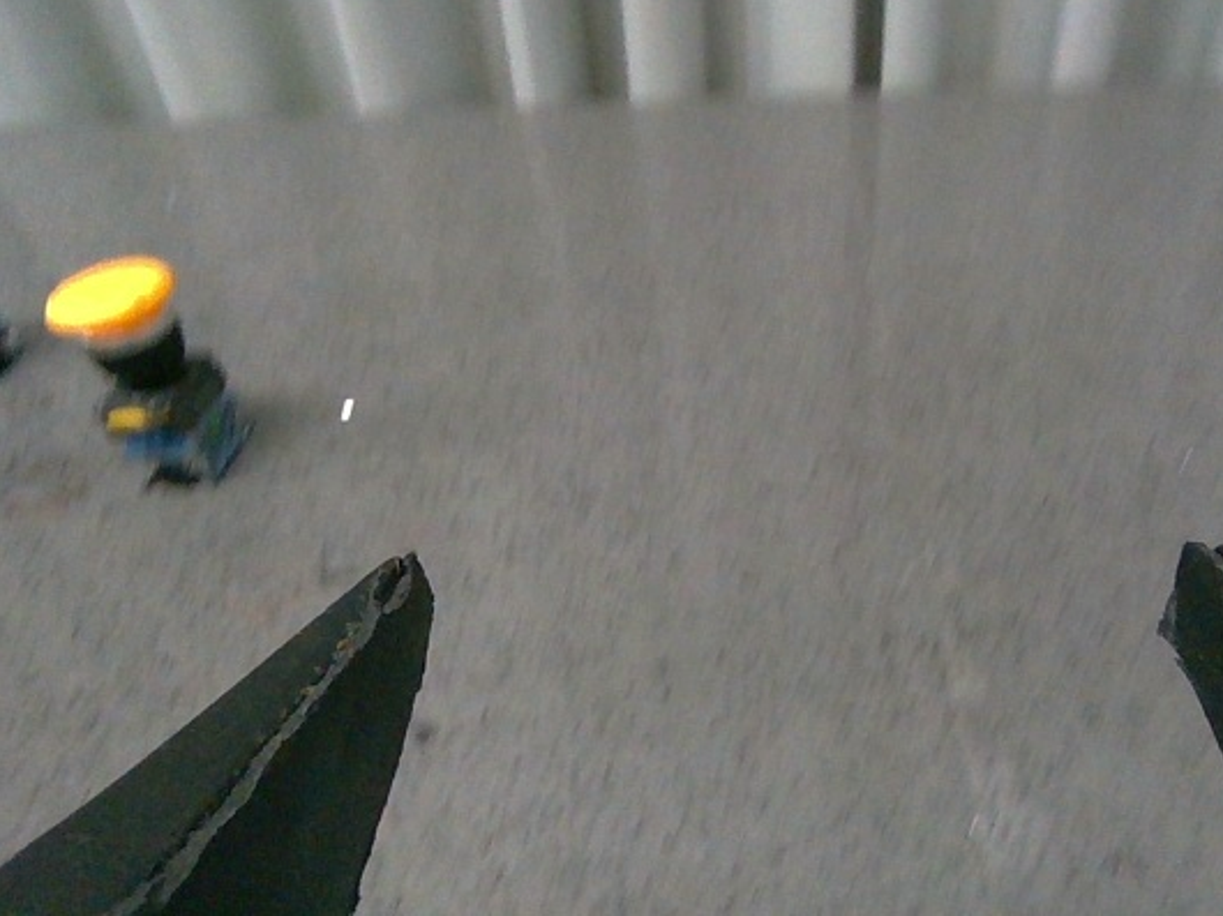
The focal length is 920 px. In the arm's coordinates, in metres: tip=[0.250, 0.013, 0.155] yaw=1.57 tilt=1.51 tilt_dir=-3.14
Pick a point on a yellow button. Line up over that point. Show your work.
Yellow button: pixel (114, 296)
Going straight down, the gripper lands: below the picture
Error right in the picture ≈ -0.199 m
Error up in the picture ≈ 0.183 m
Picture right, in the arm's axes = (cos(yaw), sin(yaw)) = (cos(1.57), sin(1.57)) = (0.001, 1.000)
Picture up, in the arm's axes = (-sin(yaw), cos(yaw)) = (-1.000, 0.001)
Move = error right · picture right + error up · picture up = -0.199 · (0.001, 1.000) + 0.183 · (-1.000, 0.001) = (-0.183, -0.199) m
New position = tip + move = (0.250, 0.013) + (-0.183, -0.199) = (0.067, -0.186) m
Length of the move = √((-0.183)² + (-0.199)²) = 0.270 m
Lined up already (within 0.02 m)? 0.270 ≥ 0.02, so no
